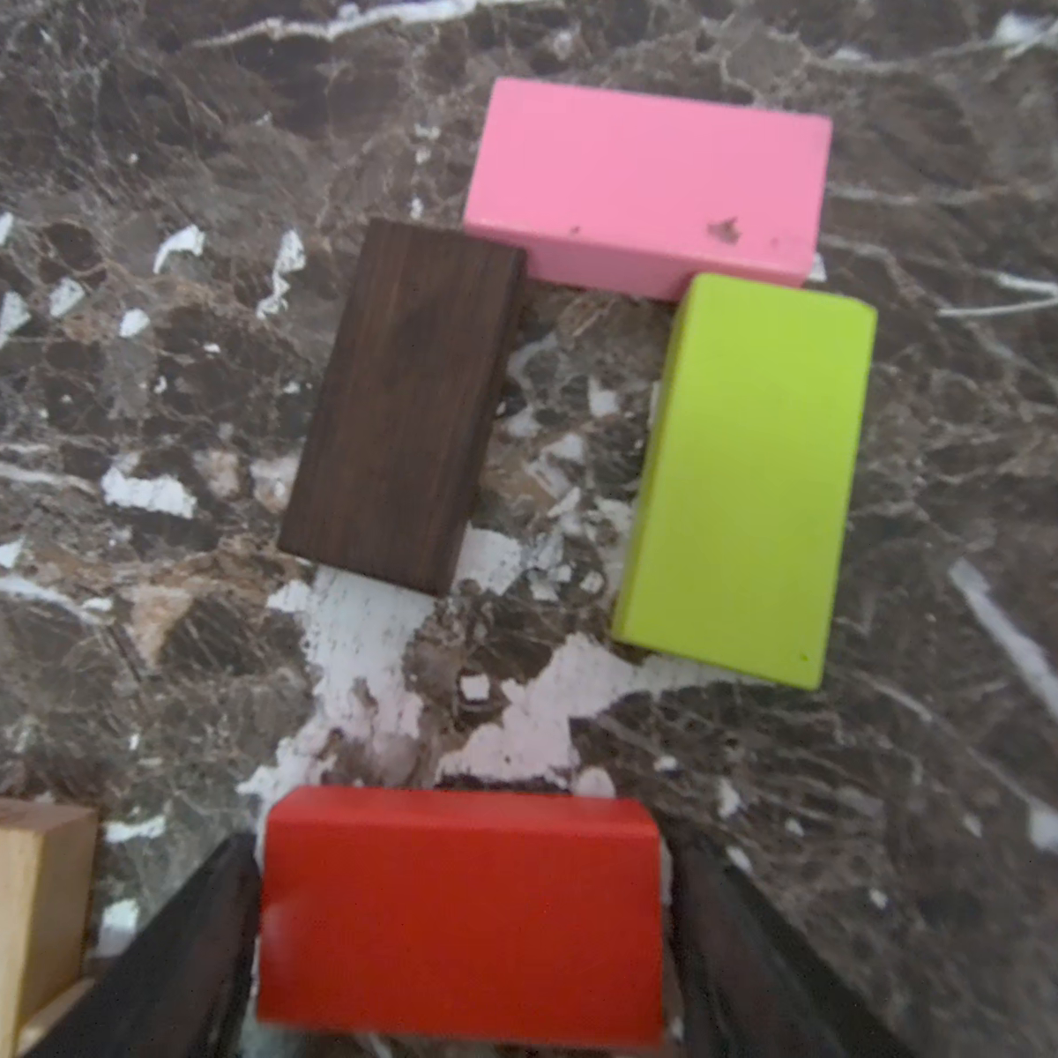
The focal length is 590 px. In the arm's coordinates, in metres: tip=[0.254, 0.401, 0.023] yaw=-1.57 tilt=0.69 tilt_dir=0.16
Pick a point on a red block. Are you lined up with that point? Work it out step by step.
Red block: pixel (460, 915)
Spot straight below the gripper: (465, 868)
Gap right in the picture ≈ 0.000 m
Gap up in the picture ≈ -0.004 m
Picture right, in the arm's axes = (cos(yaw), sin(yaw)) = (cos(-1.57), sin(-1.57)) = (0.001, -1.000)
Picture up, in the arm's axes = (-sin(yaw), cos(yaw)) = (1.000, 0.001)
Move = gap right × picture right + gap up × picture up = 0.000 × (0.001, -1.000) + (-0.004) × (1.000, 0.001) = (-0.004, 0.000) m
Target = tip + move = (0.254, 0.401) + (-0.004, 0.000) = (0.250, 0.401) m
Length of the move = √((-0.004)² + 0.000²) = 0.004 m
Lined up (within 0.02 m)? 0.004 < 0.02, so yes
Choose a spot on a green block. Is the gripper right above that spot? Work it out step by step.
Green block: pixel (748, 477)
Spot straight below the gripper: (465, 868)
Gap right in the picture ≈ 0.046 m
Gap up in the picture ≈ 0.058 m
Picture right, in the arm's axes = (cos(yaw), sin(yaw)) = (cos(-1.57), sin(-1.57)) = (0.001, -1.000)
Picture up, in the arm's axes = (-sin(yaw), cos(yaw)) = (1.000, 0.001)
Move = gap right × picture right + gap up × picture up = 0.046 × (0.001, -1.000) + 0.058 × (1.000, 0.001) = (0.058, -0.046) m
Target = tip + move = (0.254, 0.401) + (0.058, -0.046) = (0.312, 0.355) m
Length of the move = √(0.058² + (-0.046)²) = 0.074 m
Lined up (within 0.02 m)? 0.074 ≥ 0.02, so no
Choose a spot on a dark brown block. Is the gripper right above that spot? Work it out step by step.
Dark brown block: pixel (400, 408)
Spot straight below the gripper: (465, 868)
Gap right in the picture ≈ -0.011 m
Gap up in the picture ≈ 0.070 m
Picture right, in the arm's axes = (cos(yaw), sin(yaw)) = (cos(-1.57), sin(-1.57)) = (0.001, -1.000)
Picture up, in the arm's axes = (-sin(yaw), cos(yaw)) = (1.000, 0.001)
Move = gap right × picture right + gap up × picture up = -0.011 × (0.001, -1.000) + 0.070 × (1.000, 0.001) = (0.070, 0.011) m
Target = tip + move = (0.254, 0.401) + (0.070, 0.011) = (0.324, 0.412) m
Length of the move = √(0.070² + 0.011²) = 0.071 m
Lined up (within 0.02 m)? 0.071 ≥ 0.02, so no
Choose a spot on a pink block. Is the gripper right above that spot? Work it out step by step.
Pink block: pixel (643, 183)
Spot straight below the gripper: (465, 868)
Gap right in the picture ≈ 0.031 m
Gap up in the picture ≈ 0.108 m
Picture right, in the arm's axes = (cos(yaw), sin(yaw)) = (cos(-1.57), sin(-1.57)) = (0.001, -1.000)
Picture up, in the arm's axes = (-sin(yaw), cos(yaw)) = (1.000, 0.001)
Move = gap right × picture right + gap up × picture up = 0.031 × (0.001, -1.000) + 0.108 × (1.000, 0.001) = (0.108, -0.031) m
Target = tip + move = (0.254, 0.401) + (0.108, -0.031) = (0.362, 0.370) m
Length of the move = √(0.108² + (-0.031)²) = 0.112 m
Lined up (within 0.02 m)? 0.112 ≥ 0.02, so no
